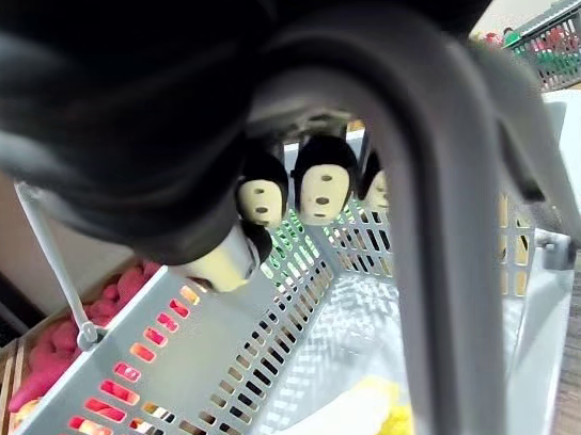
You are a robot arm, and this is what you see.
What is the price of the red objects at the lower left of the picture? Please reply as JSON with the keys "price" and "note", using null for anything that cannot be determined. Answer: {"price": null, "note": "The price cannot be determined from the photo."}
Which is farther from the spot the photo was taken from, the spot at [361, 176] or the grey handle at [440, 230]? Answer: spot at [361, 176]
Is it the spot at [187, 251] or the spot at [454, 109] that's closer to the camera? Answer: spot at [454, 109]
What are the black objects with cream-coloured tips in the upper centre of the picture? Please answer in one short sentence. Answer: They are the fingers of a robotic hand or gripper.
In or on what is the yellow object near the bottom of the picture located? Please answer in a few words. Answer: In the grey slotted basket.
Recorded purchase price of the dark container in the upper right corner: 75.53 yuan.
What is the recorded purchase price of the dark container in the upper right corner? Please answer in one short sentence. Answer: The recorded purchase price of the dark container is 75.53 yuan.
